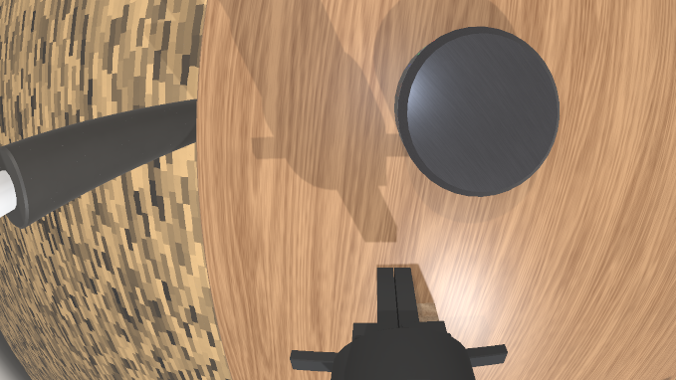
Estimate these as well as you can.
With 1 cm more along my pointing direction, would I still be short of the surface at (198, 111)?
yes
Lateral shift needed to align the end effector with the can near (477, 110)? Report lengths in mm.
The side offset from the fingertips to the can near (477, 110) works out to 37 mm right.
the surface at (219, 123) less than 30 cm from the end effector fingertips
yes
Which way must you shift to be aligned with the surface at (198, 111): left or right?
Aligning the TCP with the surface at (198, 111) requires a shift to the left.
